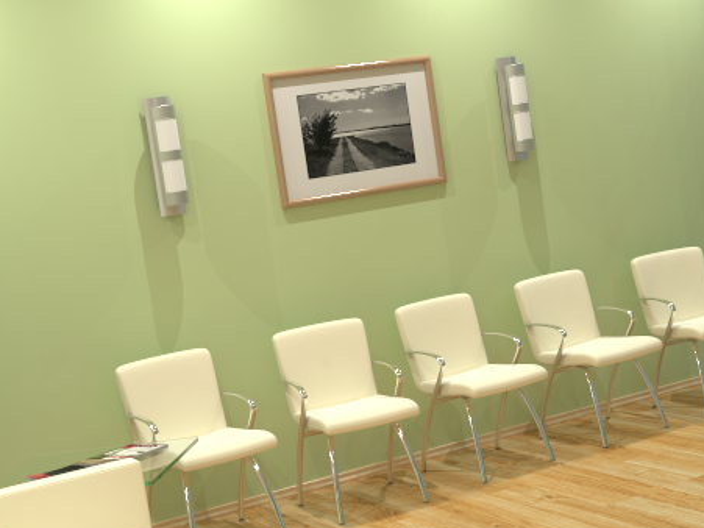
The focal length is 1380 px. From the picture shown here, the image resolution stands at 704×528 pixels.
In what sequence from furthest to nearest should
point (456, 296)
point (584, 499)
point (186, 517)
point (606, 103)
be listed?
point (606, 103) → point (456, 296) → point (186, 517) → point (584, 499)

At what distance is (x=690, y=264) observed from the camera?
8.12m

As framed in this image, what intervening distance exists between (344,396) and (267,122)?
145cm

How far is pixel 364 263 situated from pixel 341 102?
86 centimetres

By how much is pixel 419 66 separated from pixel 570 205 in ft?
4.12

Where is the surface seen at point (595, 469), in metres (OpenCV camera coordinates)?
(1.21, 1.02, 6.84)

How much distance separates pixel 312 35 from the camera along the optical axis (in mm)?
7240

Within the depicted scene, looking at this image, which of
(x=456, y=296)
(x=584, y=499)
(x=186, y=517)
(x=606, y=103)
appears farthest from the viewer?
(x=606, y=103)

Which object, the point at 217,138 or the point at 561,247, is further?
the point at 561,247

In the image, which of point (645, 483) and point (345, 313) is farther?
point (345, 313)

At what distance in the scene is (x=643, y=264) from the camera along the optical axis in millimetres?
8001

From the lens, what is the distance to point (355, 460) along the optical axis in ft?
24.2

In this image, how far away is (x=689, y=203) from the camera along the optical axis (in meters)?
8.41

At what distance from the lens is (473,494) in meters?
6.72

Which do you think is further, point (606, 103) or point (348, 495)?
point (606, 103)

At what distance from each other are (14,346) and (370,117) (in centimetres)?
221

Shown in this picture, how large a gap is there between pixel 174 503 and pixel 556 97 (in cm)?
315

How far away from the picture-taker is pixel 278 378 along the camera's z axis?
7.18m

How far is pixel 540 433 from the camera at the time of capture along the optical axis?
23.4 feet

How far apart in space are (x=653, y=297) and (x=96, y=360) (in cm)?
316

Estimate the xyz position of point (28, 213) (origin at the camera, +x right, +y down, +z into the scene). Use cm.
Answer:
(-152, -24, 659)

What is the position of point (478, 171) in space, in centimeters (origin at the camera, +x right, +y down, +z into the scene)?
(71, -52, 771)

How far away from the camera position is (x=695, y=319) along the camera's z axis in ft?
26.2
